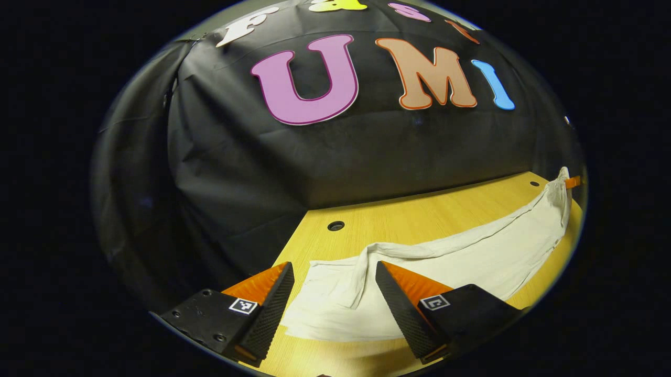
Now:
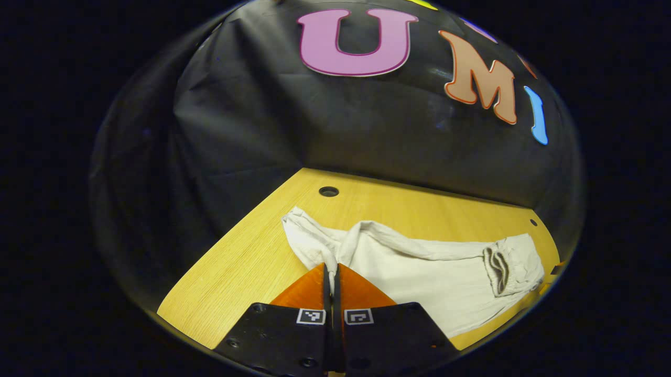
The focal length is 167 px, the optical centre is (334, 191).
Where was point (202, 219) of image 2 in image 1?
[233, 274]
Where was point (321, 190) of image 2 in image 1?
[329, 227]
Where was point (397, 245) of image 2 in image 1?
[403, 254]
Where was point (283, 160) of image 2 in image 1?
[289, 209]
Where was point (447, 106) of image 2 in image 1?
[409, 117]
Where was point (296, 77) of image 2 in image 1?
[274, 134]
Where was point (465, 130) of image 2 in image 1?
[433, 132]
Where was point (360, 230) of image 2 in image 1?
[368, 252]
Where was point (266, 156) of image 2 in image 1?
[273, 208]
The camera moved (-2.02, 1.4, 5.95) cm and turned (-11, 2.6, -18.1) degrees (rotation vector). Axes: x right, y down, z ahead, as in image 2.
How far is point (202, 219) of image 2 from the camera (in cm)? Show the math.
In image 1: (233, 274)
Lens distortion: too large to triangulate
Estimated depth ≈ 48.7 cm
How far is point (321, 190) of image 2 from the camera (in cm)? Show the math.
In image 1: (329, 227)
Lens distortion: small
Without the rotation = (329, 227) rotated by (11, -2.6, 18.1) degrees = (316, 191)
Disparity in x = 316 - 321 = -5 px, too small to triangulate
Estimated depth ≈ 43.2 cm
